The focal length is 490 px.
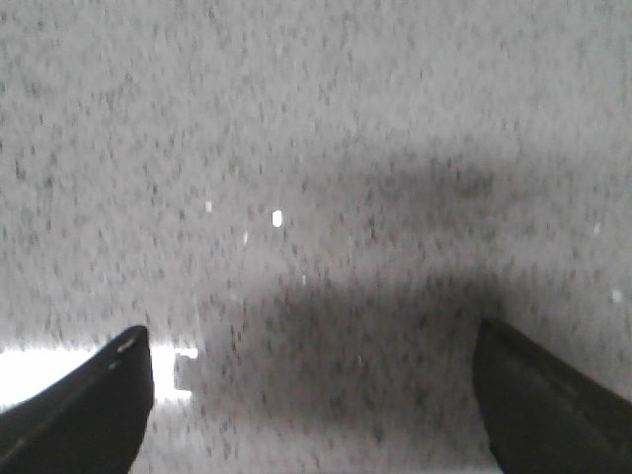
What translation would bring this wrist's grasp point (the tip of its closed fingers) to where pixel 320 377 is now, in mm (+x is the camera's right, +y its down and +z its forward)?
(0, 28, 76)

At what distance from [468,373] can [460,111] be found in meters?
0.11

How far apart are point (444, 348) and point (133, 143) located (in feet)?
0.50

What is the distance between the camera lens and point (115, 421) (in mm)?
92

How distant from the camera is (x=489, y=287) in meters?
0.20

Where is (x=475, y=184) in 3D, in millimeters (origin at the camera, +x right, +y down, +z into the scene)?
(69, -17, 206)

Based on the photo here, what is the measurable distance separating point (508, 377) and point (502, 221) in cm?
11.8

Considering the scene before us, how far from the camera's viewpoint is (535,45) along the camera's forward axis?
0.707 feet

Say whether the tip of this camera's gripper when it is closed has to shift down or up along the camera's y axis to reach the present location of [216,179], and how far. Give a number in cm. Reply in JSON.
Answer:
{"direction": "up", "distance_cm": 5.1}

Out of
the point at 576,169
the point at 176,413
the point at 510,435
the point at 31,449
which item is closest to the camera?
the point at 31,449

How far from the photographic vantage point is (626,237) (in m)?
0.20

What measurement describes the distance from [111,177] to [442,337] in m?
0.15

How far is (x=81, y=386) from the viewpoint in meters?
0.09

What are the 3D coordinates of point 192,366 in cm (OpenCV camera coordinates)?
(-4.7, 5.5, 19.1)

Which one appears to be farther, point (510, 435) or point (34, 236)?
point (34, 236)

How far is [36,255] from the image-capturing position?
0.19m

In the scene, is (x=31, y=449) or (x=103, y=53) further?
(x=103, y=53)

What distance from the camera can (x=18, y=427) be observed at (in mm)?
73

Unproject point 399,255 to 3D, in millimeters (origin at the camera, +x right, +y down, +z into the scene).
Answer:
(36, 12, 200)

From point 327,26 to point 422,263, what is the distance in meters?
0.11

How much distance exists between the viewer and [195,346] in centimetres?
19.2

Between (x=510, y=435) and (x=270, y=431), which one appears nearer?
(x=510, y=435)

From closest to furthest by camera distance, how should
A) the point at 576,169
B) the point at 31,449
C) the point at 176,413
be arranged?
the point at 31,449, the point at 176,413, the point at 576,169

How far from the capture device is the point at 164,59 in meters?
0.21

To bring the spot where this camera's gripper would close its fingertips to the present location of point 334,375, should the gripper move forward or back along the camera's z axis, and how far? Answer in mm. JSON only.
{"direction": "forward", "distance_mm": 77}

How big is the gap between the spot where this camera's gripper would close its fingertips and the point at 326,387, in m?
0.08

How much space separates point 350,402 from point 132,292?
0.315ft
